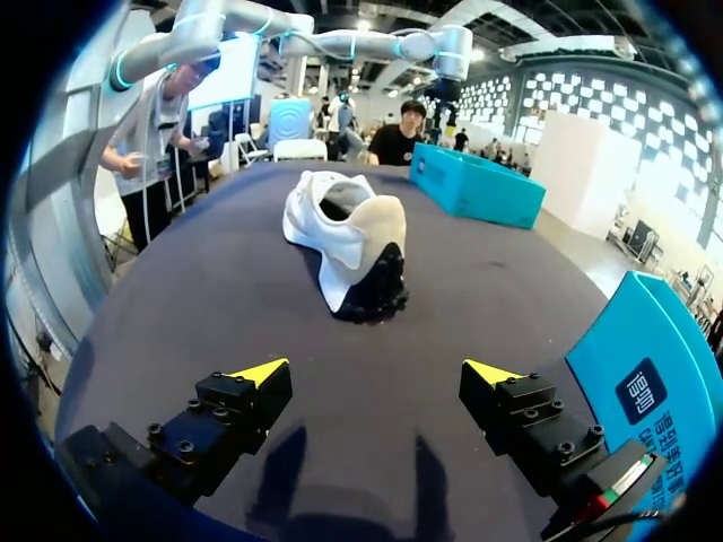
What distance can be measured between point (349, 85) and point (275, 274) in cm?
706.0

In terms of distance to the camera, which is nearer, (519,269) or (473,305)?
(473,305)

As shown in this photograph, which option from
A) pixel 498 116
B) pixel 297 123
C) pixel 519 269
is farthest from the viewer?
pixel 498 116

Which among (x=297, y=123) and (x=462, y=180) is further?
(x=297, y=123)

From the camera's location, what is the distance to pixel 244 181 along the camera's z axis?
0.620 m

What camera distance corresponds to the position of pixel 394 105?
5.407 meters

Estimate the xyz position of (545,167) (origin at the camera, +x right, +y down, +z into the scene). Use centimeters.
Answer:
(417.1, -274.3, 437.0)

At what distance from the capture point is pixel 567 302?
32.5 cm

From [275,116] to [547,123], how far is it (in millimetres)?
6056

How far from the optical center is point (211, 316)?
21.0cm

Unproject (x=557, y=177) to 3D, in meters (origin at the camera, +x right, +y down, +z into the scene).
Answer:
(4.283, -2.380, 4.089)

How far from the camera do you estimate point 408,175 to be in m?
0.857

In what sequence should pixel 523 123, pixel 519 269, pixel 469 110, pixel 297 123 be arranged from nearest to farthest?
pixel 519 269
pixel 297 123
pixel 523 123
pixel 469 110

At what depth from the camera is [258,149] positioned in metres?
3.405

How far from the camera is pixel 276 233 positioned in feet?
1.204

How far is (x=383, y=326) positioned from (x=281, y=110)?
11.306ft

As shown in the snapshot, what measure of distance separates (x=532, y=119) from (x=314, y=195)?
7457mm

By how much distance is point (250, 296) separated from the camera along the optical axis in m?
0.245

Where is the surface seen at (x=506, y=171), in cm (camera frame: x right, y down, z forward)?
(44.4, -36.7, 67.2)

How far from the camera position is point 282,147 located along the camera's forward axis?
5.052 feet

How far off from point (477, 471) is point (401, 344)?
0.141 meters

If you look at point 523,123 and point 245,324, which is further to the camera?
point 523,123

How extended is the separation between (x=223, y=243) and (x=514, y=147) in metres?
7.621
